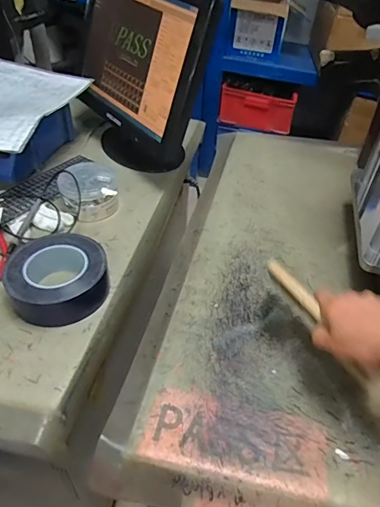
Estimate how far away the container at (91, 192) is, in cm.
70.1
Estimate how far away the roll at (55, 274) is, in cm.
54.4
